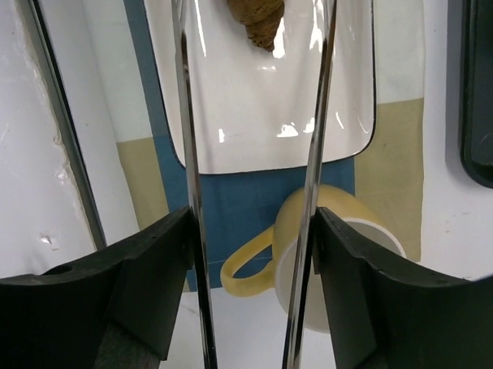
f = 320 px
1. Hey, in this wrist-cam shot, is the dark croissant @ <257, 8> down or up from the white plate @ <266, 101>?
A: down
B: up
B: up
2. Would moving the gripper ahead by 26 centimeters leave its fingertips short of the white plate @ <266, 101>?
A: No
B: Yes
A: No
